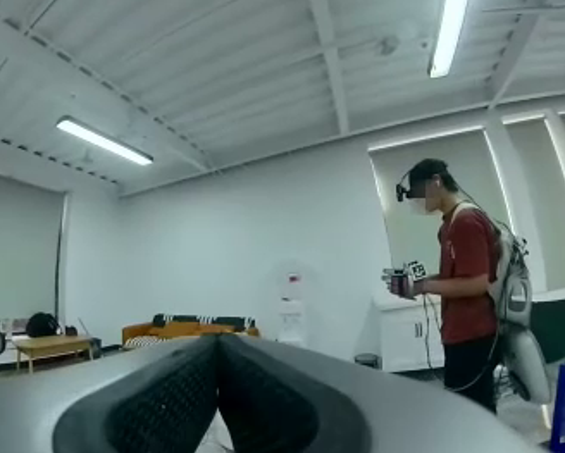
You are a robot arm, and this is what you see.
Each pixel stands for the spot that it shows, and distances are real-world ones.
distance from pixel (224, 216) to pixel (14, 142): 10 ft
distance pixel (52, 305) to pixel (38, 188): 6 ft
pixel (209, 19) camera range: 5 ft
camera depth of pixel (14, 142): 7 ft
